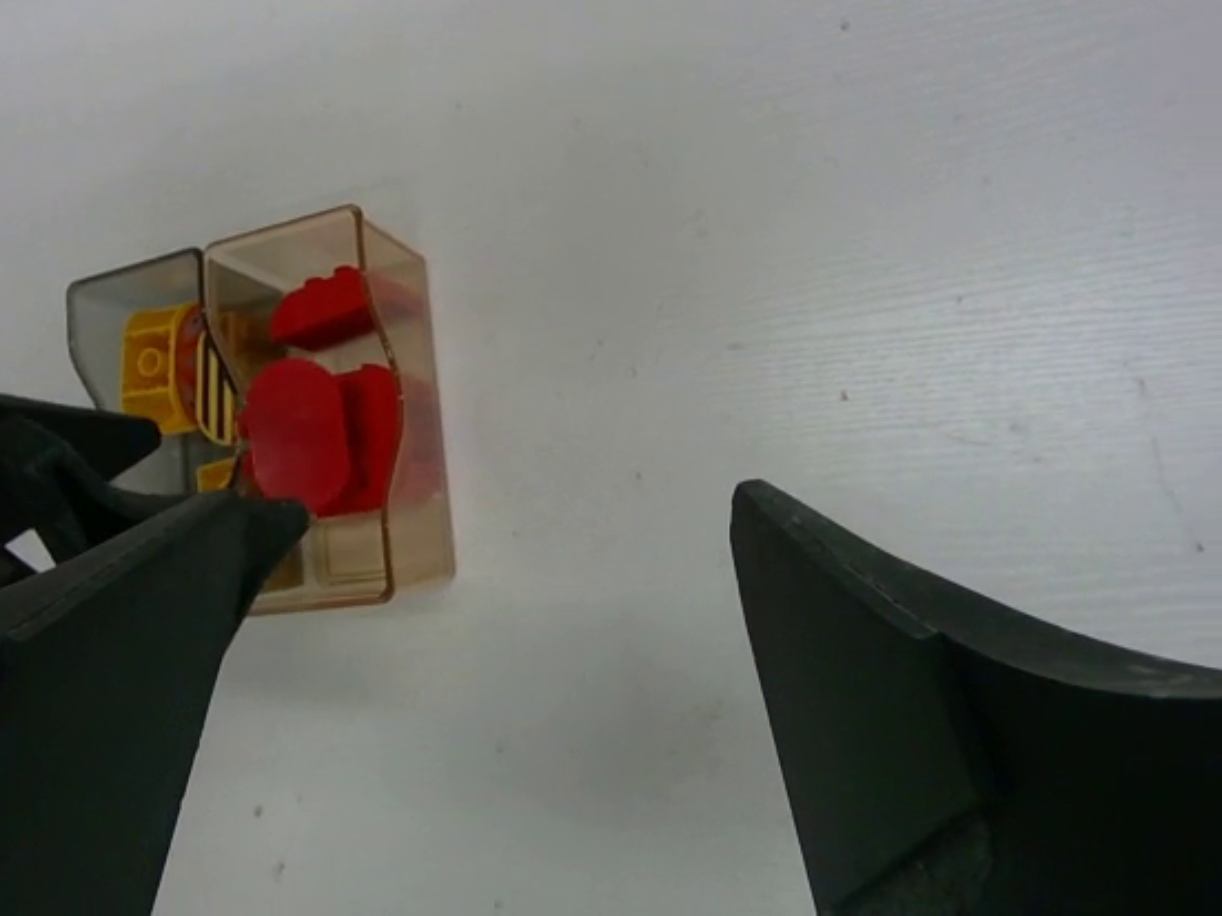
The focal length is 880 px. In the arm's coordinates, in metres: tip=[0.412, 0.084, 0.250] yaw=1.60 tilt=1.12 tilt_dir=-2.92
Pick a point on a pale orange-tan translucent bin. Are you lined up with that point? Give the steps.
Pale orange-tan translucent bin: at (358, 560)
Where the gripper would land if it went straight down: (706, 542)
Offset right in the image: about -0.159 m
Offset up in the image: about -0.004 m
Image right, in the arm's axes = (cos(yaw), sin(yaw)) = (cos(1.60), sin(1.60)) = (-0.029, 1.000)
Image up, in the arm's axes = (-sin(yaw), cos(yaw)) = (-1.000, -0.029)
Move = offset right * image right + offset up * image up = -0.159 * (-0.029, 1.000) + (-0.004) * (-1.000, -0.029) = (0.009, -0.159) m
Target = tip + move = (0.412, 0.084) + (0.009, -0.159) = (0.421, -0.075) m
Distance to move = sqrt(0.009^2 + (-0.159)^2) = 0.159 m
Lined up (within 0.02 m)? 0.159 >= 0.02, so no
